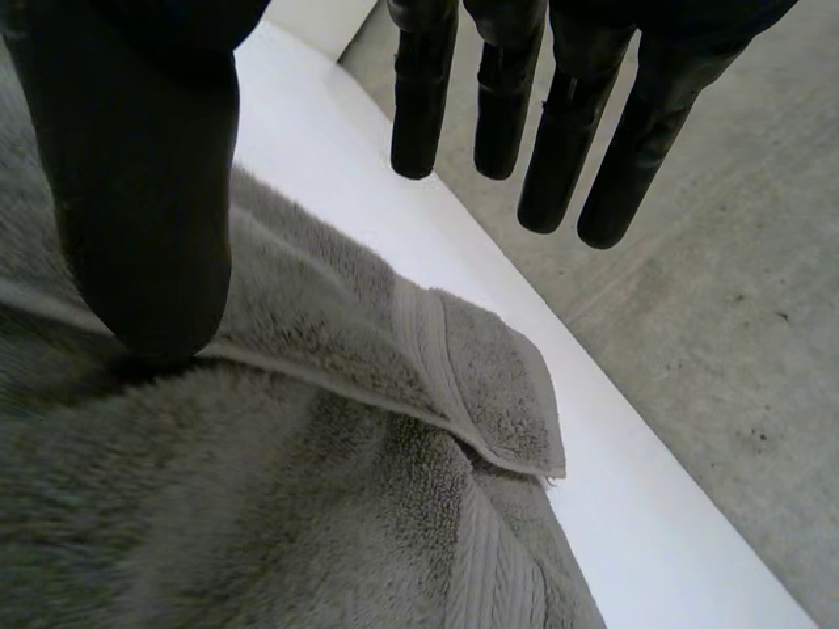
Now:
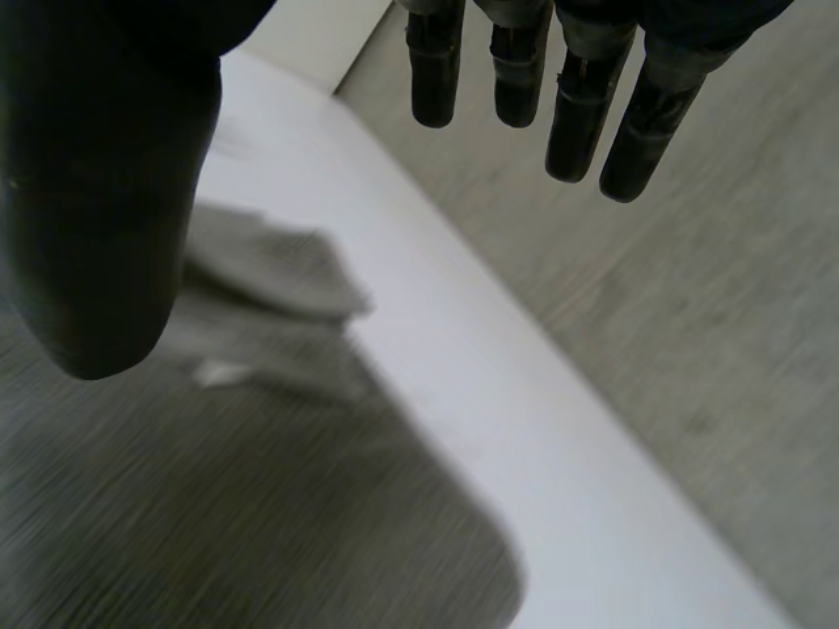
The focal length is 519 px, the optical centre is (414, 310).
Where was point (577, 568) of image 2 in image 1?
out of view
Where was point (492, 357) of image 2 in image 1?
[591, 412]
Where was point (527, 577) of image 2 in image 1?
out of view
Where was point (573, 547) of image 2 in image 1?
out of view
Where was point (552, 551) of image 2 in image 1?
out of view
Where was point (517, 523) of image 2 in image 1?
out of view
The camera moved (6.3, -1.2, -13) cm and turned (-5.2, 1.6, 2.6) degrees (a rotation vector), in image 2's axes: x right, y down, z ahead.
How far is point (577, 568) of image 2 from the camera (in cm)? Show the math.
Match in image 1: out of view, so can't triangulate
Depth ≈ 48.9 cm
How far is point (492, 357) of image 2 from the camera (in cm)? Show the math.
Match in image 1: (591, 412)
Lens distortion: small
Corrected for the turn = (591, 412) rotated by (5.2, -1.6, -2.6) degrees = (576, 356)
Disparity in x = 576 - 492 = 84 px
Pixels from centre = 576 - 414 = 162 px
Depth = (focal length * move right - pixels from centre * move ahead) / disparity = (519 * 6.3 - 162 * (-13)) / 84 = (3269.7 - (-2106)) / 84 = 5375.7 / 84 = 64.0 cm
